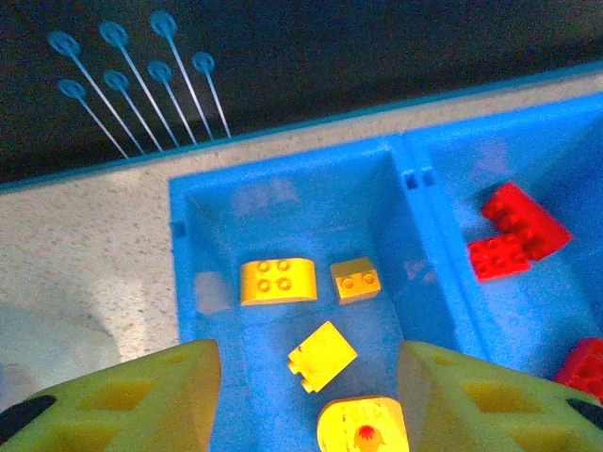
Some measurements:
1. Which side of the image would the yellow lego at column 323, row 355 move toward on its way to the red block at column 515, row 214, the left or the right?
right
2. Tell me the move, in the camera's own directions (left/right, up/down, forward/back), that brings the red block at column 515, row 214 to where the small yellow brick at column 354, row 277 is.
13.4 centimeters left, then 4.9 centimeters down, then 1.3 centimeters back
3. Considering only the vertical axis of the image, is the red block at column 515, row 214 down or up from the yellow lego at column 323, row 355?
up
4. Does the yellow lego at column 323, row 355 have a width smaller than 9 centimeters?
yep
